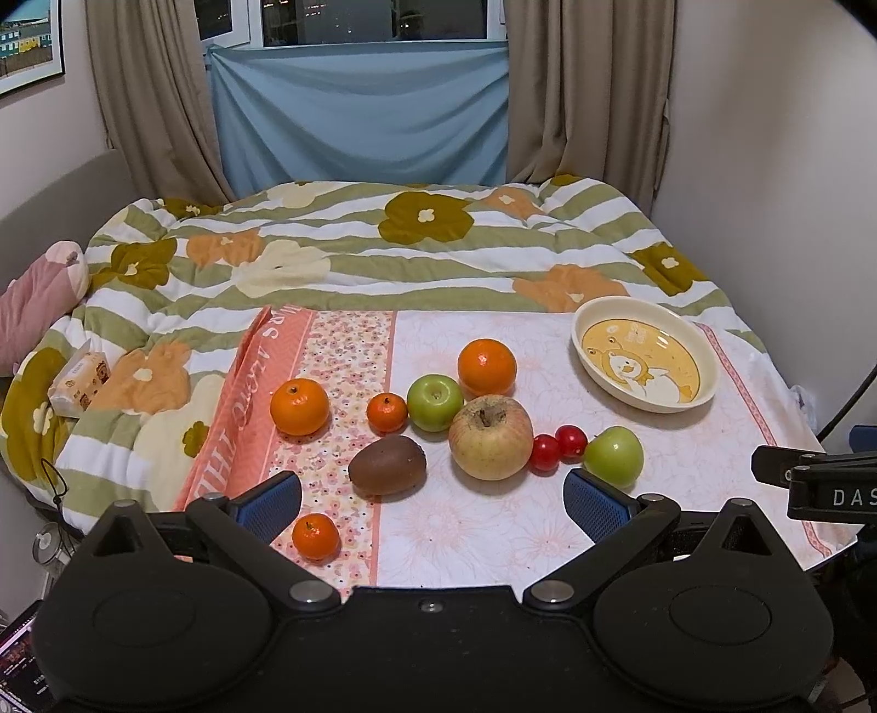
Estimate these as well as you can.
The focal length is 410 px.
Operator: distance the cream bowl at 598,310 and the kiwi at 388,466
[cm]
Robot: 34.7
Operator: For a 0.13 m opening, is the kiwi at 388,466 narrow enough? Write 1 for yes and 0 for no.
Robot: 1
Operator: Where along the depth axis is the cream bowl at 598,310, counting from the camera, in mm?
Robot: 503
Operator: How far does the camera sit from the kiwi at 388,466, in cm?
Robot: 33.3
